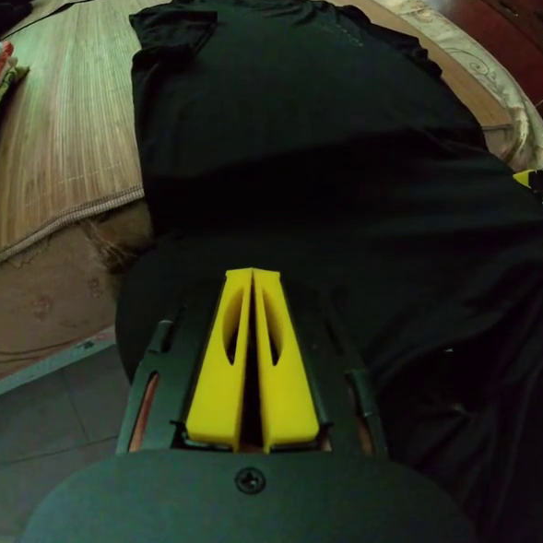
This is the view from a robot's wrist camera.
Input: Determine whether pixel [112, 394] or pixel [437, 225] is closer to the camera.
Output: Pixel [437, 225].
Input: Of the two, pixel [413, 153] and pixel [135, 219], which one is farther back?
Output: Pixel [413, 153].
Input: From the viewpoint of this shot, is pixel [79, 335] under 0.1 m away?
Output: No.
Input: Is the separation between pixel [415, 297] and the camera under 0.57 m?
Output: Yes.
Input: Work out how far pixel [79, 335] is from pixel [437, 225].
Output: Approx. 0.478 m.
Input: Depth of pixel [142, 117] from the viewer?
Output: Approx. 0.226 m.
